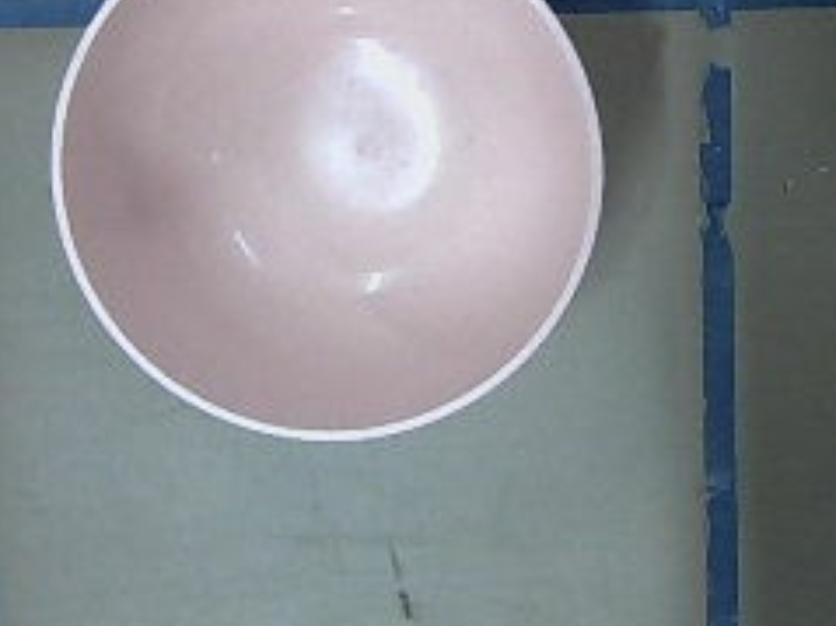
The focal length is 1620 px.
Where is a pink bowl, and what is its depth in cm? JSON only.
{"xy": [323, 155], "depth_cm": 49.8}
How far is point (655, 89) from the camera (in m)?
0.506
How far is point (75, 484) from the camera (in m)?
0.517
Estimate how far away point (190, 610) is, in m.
0.522
